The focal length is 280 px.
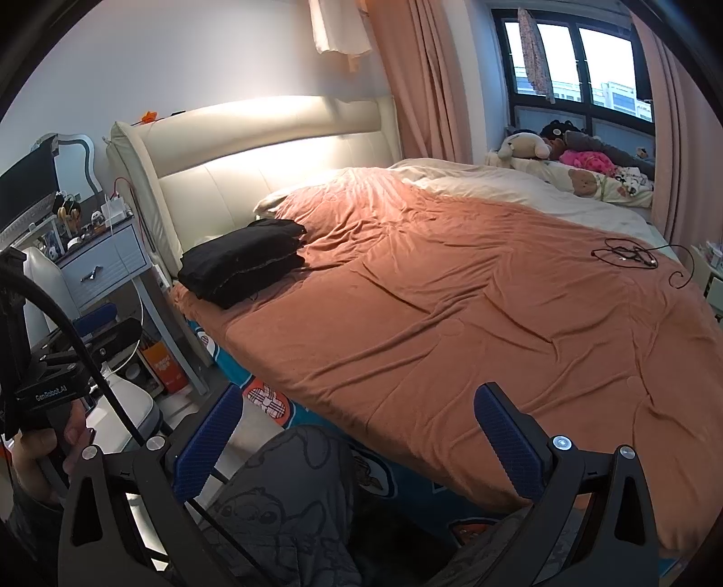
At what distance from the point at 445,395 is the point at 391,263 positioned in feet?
1.00

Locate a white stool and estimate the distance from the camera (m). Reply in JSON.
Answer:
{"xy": [136, 399], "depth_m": 0.321}

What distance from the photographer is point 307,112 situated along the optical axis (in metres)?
1.24

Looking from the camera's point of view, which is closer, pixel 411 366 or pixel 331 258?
pixel 411 366

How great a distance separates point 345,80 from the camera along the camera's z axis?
1.50m

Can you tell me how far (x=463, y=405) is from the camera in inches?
9.89

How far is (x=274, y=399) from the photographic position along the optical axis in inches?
17.66

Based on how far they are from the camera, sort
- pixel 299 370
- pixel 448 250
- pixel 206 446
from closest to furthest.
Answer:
pixel 206 446, pixel 299 370, pixel 448 250

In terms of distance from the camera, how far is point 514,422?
7.6cm

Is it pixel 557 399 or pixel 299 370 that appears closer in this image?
pixel 557 399

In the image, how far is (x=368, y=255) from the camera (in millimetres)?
570

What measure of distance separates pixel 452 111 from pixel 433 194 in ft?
3.07

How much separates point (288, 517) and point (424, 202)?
857 mm

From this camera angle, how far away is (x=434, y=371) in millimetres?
294

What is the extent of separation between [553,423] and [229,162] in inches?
51.27

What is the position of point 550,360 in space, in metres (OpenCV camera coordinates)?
(0.218, 0.063, 0.271)

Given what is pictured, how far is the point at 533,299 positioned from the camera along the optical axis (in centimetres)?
36.7

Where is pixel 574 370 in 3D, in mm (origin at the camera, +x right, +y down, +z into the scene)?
(241, 73, 250)
